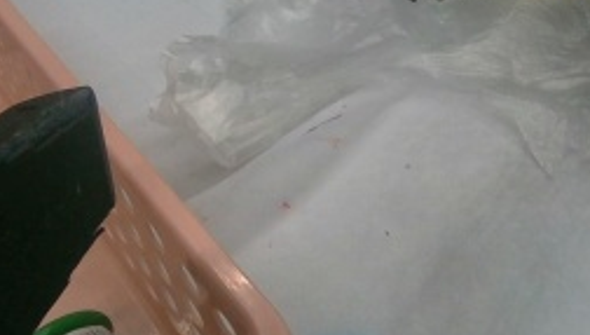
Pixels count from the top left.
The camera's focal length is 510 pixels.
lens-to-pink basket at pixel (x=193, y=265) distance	4.5 inches
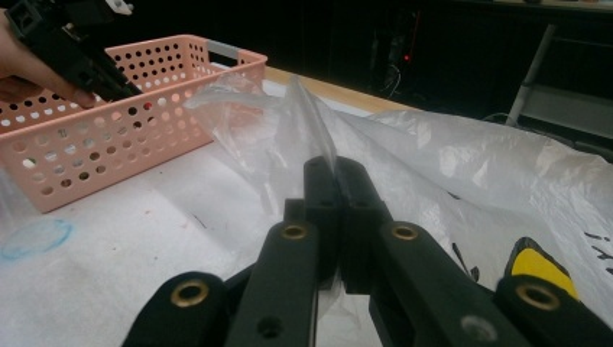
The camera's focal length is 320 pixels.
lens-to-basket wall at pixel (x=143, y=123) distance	12.2 inches
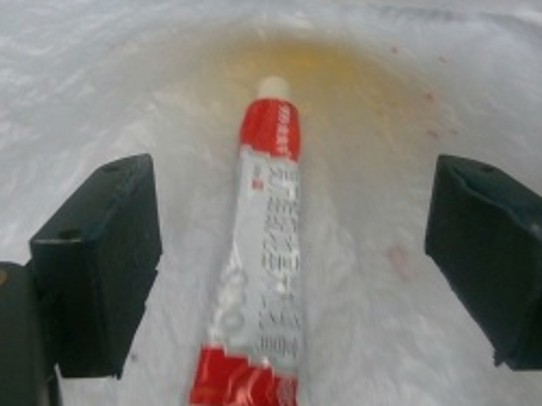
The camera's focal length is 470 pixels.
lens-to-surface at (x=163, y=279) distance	5.8 inches
